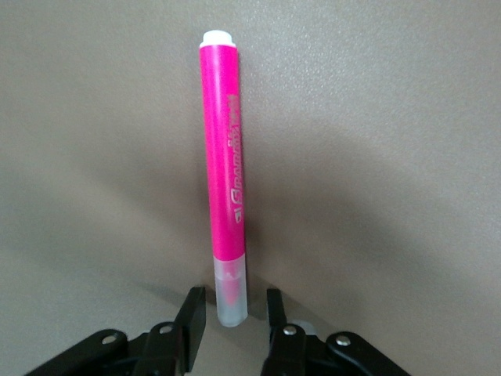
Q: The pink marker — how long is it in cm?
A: 13.3 cm
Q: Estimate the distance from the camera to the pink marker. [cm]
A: 12.5 cm
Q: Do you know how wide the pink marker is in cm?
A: 1.5 cm
